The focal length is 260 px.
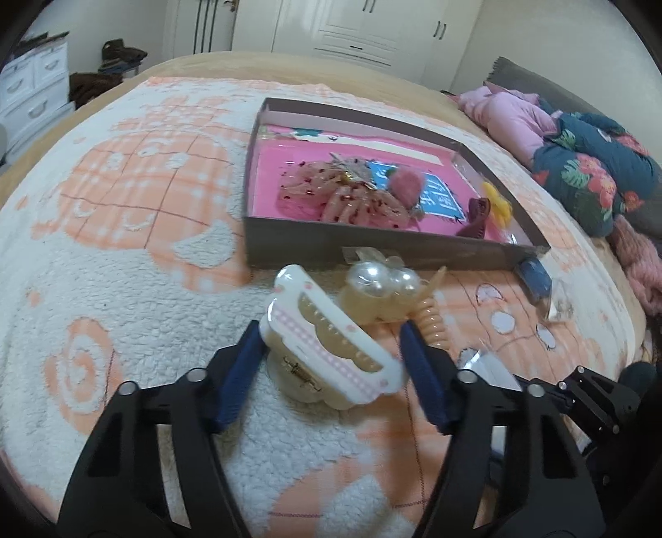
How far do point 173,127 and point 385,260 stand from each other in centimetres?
29.4

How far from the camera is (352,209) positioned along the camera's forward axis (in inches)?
6.64

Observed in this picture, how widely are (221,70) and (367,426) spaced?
807mm

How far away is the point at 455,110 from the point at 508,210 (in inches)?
42.83

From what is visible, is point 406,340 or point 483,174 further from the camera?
point 483,174

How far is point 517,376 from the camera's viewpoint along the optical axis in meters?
0.127

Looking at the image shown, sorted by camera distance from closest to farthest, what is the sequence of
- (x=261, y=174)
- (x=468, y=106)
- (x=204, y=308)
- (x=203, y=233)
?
(x=204, y=308) < (x=203, y=233) < (x=261, y=174) < (x=468, y=106)

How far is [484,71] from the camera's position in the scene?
1636 millimetres

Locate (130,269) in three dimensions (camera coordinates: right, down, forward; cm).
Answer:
(-12.0, 0.4, 11.8)

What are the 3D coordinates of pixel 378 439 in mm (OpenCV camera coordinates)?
(22, 81, 96)

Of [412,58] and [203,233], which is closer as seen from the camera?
[203,233]

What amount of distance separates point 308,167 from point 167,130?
0.207 metres

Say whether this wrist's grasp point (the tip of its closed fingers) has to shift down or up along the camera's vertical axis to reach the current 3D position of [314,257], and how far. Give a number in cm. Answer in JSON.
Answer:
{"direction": "up", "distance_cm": 3.8}

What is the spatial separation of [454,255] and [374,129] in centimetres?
22.4

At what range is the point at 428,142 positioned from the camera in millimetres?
328

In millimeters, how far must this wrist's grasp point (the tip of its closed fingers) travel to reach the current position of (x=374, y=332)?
25

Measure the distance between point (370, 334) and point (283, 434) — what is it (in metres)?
0.070

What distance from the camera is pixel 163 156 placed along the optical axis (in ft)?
0.639

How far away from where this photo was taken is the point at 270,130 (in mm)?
266

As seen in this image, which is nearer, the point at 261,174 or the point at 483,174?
the point at 261,174

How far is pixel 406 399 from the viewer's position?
0.371 feet

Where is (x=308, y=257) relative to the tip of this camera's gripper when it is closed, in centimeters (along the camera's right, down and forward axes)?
(-1.3, -3.8, 1.6)

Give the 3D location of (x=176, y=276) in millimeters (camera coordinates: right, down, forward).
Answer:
(-87, 7, 126)

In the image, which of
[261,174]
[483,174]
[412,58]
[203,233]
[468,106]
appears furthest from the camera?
[412,58]

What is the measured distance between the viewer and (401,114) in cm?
46.2

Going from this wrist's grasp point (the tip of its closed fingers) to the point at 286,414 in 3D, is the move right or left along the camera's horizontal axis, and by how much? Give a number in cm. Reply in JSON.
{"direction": "left", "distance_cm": 1.9}

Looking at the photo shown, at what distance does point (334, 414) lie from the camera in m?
0.101
